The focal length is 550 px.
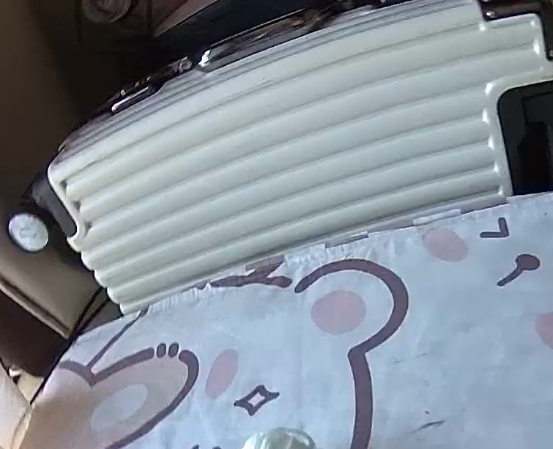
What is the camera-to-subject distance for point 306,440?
0.271m

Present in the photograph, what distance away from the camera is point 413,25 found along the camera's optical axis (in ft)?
1.274

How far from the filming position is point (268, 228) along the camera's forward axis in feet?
1.649

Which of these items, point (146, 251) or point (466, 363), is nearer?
point (466, 363)

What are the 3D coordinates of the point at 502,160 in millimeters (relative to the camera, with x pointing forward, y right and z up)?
(435, 187, 60)

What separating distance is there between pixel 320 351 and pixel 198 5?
466mm

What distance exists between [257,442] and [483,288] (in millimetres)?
206

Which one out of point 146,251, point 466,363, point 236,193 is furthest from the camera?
point 146,251

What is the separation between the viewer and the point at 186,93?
45.8cm

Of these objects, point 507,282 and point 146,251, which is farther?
point 146,251

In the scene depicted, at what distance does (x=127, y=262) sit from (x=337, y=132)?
0.805 feet

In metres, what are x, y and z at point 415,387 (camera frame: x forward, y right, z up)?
(0.329, 0.088, -0.103)

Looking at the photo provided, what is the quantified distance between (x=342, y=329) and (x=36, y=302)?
36.5 centimetres

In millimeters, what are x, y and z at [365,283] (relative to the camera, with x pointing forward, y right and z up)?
(432, 72, -47)

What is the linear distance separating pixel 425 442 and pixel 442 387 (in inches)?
1.62

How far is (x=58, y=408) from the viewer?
510 millimetres

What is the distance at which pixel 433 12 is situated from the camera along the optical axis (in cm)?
38.4

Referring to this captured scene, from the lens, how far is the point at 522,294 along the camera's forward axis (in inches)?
13.90

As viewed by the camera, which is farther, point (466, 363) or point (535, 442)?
point (466, 363)

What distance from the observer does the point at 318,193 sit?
1.562ft

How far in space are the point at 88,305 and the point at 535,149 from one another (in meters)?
0.511

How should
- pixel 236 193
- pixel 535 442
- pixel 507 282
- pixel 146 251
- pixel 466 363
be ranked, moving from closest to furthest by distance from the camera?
pixel 535 442
pixel 466 363
pixel 507 282
pixel 236 193
pixel 146 251

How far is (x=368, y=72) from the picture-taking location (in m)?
0.412
